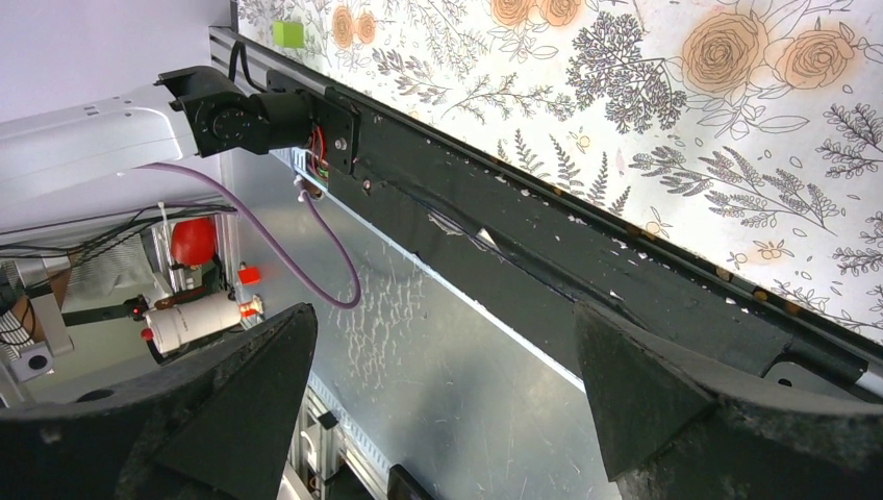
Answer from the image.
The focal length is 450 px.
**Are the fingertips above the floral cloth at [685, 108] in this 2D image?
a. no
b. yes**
a.

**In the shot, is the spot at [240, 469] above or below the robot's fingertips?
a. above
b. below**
b.

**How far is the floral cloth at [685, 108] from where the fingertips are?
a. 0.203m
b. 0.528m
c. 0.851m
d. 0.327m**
a.

